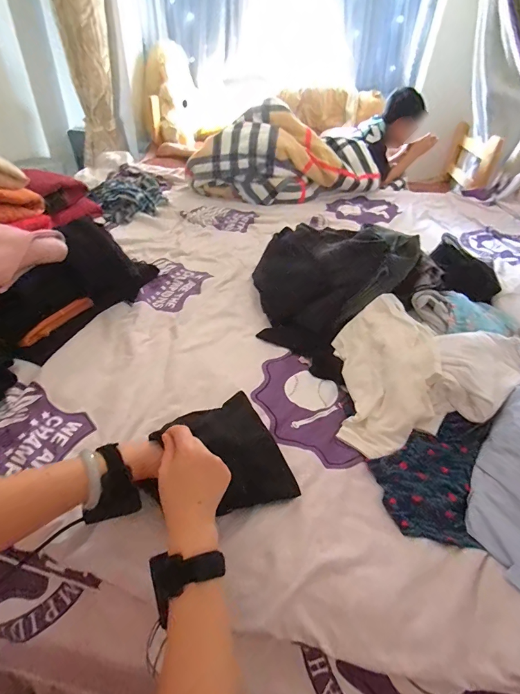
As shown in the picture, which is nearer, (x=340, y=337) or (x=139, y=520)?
(x=139, y=520)

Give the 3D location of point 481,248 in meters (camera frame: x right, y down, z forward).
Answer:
(0.735, -0.326, 1.188)

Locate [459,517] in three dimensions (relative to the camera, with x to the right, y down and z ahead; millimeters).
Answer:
(281, 240, 503)

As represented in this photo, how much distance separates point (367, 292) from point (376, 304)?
0.039 metres

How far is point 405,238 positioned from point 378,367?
309 millimetres

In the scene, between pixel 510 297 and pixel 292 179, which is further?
pixel 292 179

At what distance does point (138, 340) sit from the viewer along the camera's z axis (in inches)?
30.30

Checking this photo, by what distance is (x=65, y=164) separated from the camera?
79.05 inches

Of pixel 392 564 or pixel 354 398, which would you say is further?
pixel 354 398

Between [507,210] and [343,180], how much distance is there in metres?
0.632

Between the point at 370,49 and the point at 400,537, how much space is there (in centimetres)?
257.4

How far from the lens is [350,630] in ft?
1.354

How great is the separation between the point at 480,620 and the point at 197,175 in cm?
152.3

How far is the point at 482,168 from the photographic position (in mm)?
1506

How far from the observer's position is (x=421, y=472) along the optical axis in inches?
21.43

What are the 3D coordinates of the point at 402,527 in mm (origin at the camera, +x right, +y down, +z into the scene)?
(197, 249, 493)

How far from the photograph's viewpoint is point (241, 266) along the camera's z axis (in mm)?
1060

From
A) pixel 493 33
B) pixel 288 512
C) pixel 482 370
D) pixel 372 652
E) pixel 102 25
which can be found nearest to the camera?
pixel 372 652

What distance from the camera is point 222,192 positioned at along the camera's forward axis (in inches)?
58.28

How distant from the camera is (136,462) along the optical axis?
1.515ft

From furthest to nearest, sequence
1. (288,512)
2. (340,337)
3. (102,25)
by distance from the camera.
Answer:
(102,25) → (340,337) → (288,512)

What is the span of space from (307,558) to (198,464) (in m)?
0.196

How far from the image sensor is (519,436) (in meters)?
0.544
